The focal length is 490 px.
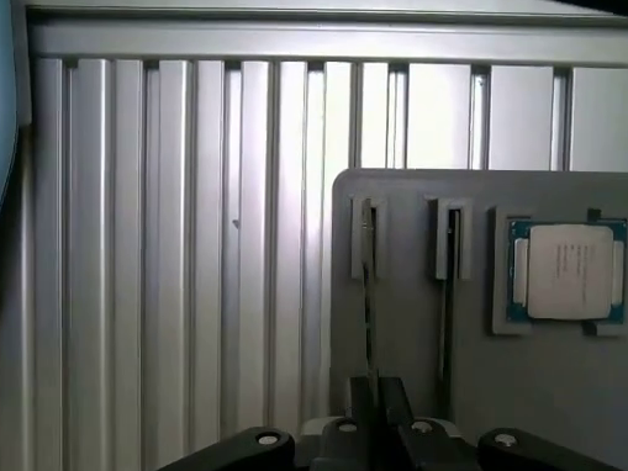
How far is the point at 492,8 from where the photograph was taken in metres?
0.231

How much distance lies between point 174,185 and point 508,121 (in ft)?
0.542

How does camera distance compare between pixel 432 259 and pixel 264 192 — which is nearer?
pixel 432 259

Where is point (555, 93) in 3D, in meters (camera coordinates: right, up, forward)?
(0.118, 0.069, 0.232)

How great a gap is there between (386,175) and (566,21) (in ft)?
0.379

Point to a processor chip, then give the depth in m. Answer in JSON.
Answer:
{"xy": [566, 270], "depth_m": 0.207}

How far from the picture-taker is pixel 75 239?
0.805ft

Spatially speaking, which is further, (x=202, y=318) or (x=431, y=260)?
(x=202, y=318)

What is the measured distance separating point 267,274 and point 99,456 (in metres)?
0.126

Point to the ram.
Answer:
[369, 311]

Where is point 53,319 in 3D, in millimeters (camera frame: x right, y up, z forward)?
(-130, -42, 245)

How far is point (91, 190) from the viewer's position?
245mm

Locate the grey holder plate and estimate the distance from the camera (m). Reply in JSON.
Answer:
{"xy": [559, 385], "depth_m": 0.220}

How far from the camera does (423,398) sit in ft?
0.733

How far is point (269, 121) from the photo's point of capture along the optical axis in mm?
240

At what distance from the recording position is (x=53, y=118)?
246 mm

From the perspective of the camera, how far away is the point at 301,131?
239 mm

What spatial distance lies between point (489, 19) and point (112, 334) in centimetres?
24.1

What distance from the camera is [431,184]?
227 mm
